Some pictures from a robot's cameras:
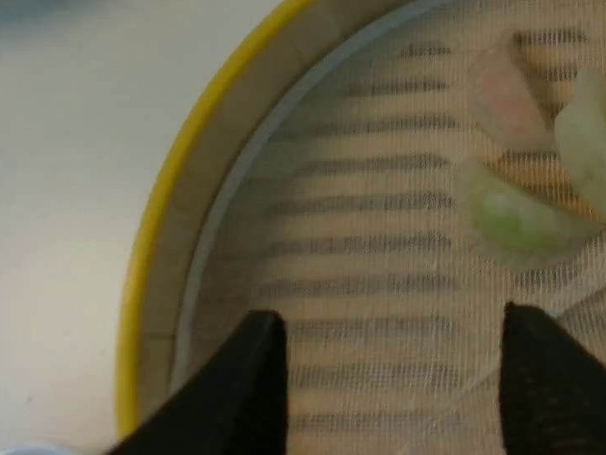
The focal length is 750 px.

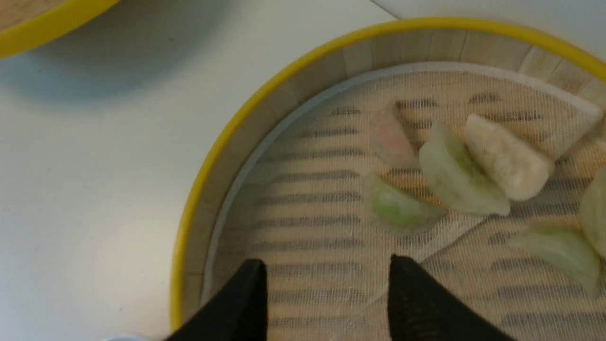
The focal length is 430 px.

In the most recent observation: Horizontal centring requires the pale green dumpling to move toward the left.
